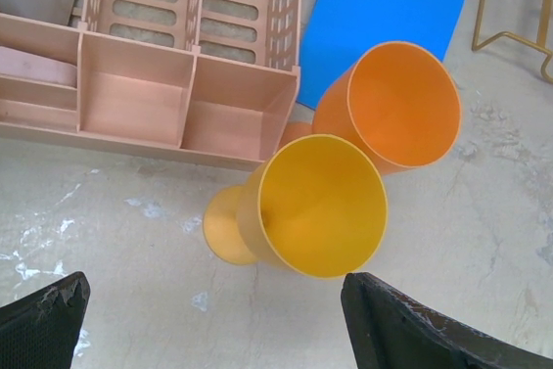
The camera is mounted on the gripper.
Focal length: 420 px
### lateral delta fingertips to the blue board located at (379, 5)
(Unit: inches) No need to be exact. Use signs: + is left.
-6

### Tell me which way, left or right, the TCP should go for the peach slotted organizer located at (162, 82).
left

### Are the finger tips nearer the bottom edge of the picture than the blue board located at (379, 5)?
yes

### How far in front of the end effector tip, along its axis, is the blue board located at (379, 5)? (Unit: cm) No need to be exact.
39

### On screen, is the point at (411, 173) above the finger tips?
yes

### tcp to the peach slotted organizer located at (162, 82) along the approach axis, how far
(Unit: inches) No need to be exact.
10

